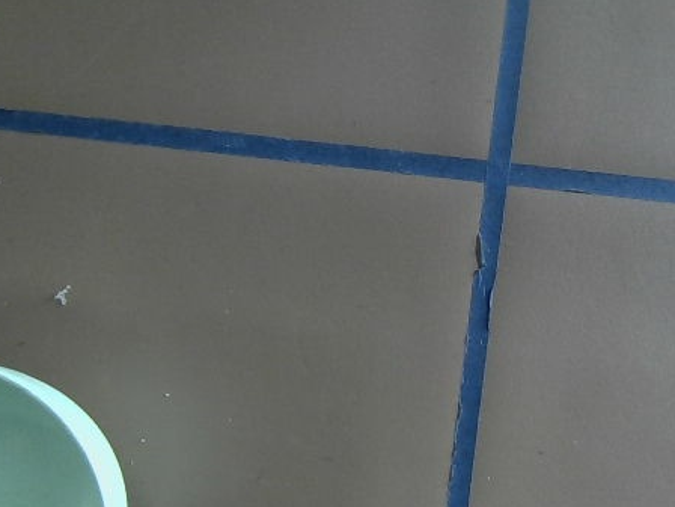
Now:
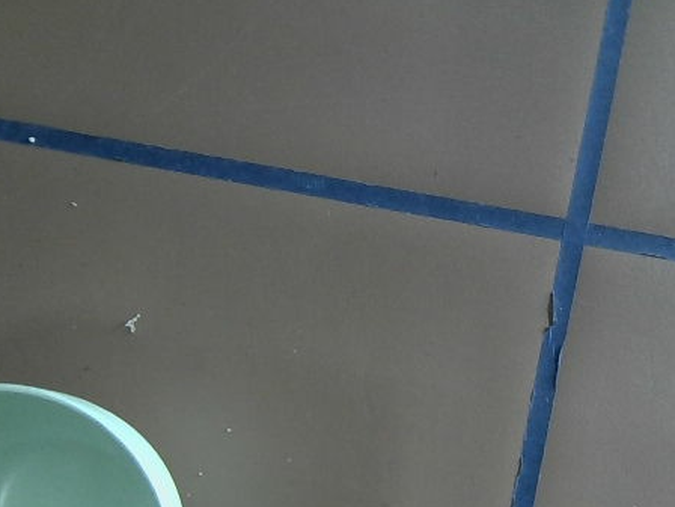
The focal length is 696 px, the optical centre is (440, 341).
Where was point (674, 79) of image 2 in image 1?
[585, 12]
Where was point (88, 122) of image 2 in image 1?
[3, 96]
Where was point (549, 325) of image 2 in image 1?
[478, 267]
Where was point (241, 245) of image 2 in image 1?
[166, 208]
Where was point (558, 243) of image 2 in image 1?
[481, 185]
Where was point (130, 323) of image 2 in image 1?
[60, 295]
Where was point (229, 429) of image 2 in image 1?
[168, 394]
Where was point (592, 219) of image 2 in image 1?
[514, 159]
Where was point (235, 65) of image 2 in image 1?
[146, 28]
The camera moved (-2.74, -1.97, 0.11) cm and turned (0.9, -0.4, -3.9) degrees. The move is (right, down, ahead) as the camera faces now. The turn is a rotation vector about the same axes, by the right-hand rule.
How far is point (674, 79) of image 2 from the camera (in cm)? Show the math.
Match in image 1: (585, 12)
Lens distortion: small
Corrected for the turn = (585, 12) rotated by (-0.9, 0.4, 3.9) degrees = (611, 35)
Disparity in x = 611 - 674 = -63 px
Pixels from centre = 611 - 440 = 171 px
Depth = (focal length * move right - pixels from centre * move ahead) / disparity = (696 * (-2.74) - 171 * 0.11) / (-63) = (-1907.04 - 18.81) / (-63) = -1925.85 / (-63) = 30.6 cm
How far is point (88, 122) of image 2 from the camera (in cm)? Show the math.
Match in image 1: (3, 96)
Lens distortion: small
Corrected for the turn = (3, 96) rotated by (-0.9, 0.4, 3.9) degrees = (29, 81)
Disparity in x = 29 - 88 = -59 px
Pixels from centre = 29 - 440 = -411 px
Depth = (focal length * move right - pixels from centre * move ahead) / disparity = (696 * (-2.74) - (-411) * 0.11) / (-59) = (-1907.04 - (-45.21)) / (-59) = -1861.83 / (-59) = 31.6 cm
